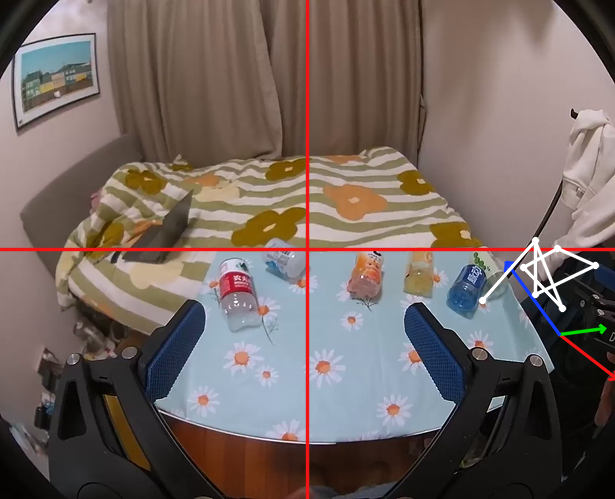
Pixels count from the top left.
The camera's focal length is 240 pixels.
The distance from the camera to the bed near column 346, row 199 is 103.8 centimeters.
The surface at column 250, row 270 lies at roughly 49.4 centimeters from the camera.
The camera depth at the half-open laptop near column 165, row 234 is 74.3 centimeters.
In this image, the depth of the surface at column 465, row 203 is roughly 99.9 centimeters.
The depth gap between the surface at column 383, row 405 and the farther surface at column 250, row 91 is 98.3 centimeters.
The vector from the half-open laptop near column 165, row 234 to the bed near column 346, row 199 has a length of 76.4 centimeters.
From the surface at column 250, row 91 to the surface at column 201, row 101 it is 35.9 centimeters.
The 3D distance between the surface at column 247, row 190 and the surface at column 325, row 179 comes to 39.8 centimeters.
